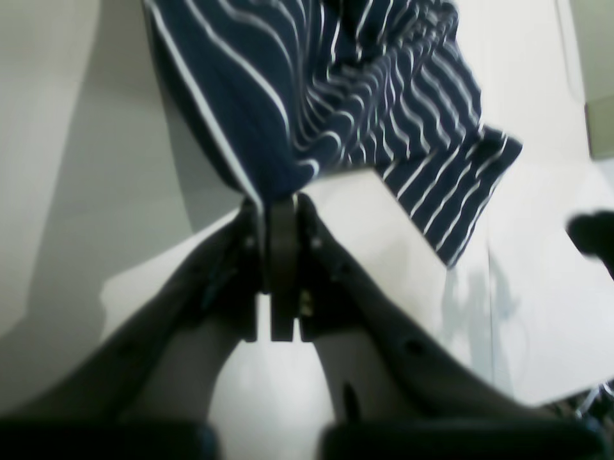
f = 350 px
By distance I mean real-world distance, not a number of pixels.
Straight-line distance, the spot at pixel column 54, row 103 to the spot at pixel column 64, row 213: 68 mm.
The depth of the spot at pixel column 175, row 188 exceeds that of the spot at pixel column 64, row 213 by 33 mm.
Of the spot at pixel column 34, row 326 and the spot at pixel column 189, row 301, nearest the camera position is the spot at pixel column 189, row 301.
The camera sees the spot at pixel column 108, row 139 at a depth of 207 mm.
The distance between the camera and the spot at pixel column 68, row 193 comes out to 193 mm.
